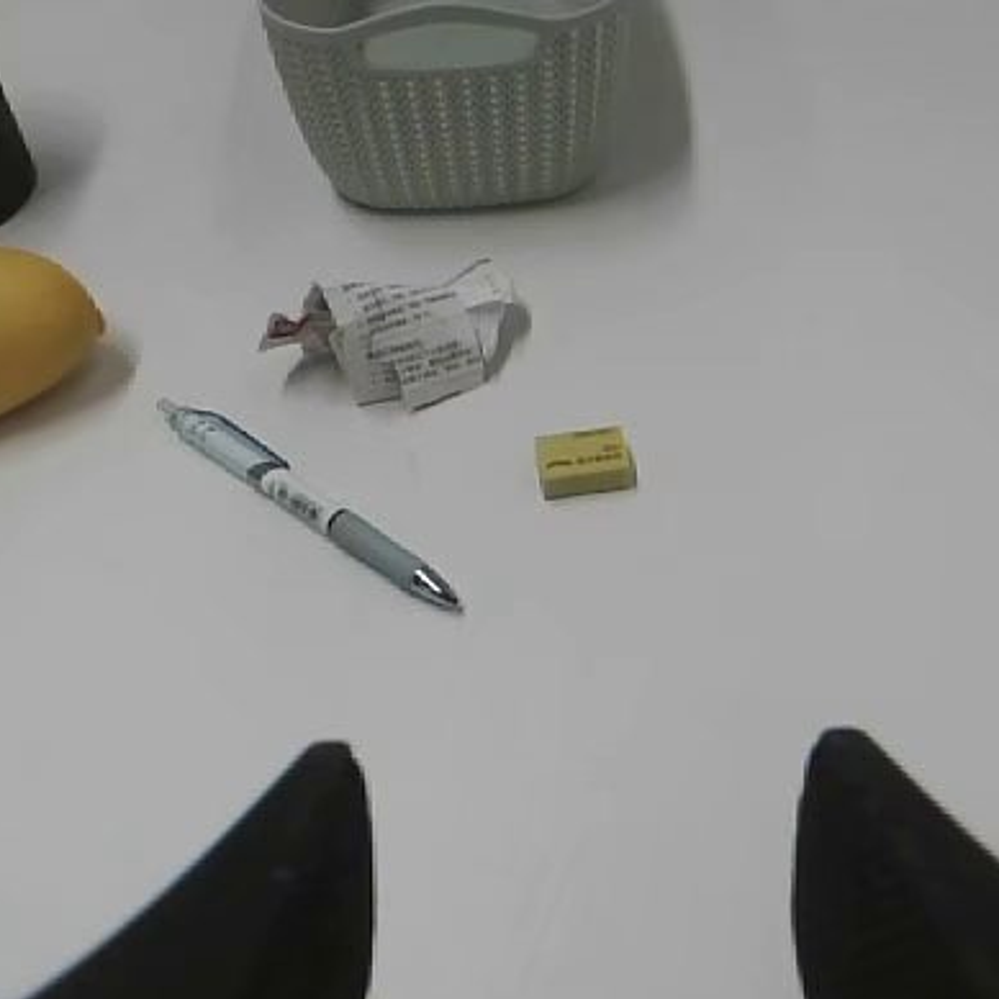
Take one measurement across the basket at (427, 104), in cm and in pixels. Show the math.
Physical span ≈ 12.7 cm
Edge pixels: (291, 105), (612, 105)
Apparent span = 612 - 291 = 321 px
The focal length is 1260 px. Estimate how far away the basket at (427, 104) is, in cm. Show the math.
Distance = focal length × physical span / apparent span = 1260 × 12.7 / 321 = 49.9 cm
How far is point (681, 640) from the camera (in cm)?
40.4
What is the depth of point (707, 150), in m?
0.564
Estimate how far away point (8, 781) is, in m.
0.379
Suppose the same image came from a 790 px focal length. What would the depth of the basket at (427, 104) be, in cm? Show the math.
Distance = focal length × physical span / apparent span = 790 × 12.7 / 321 = 31.3 cm
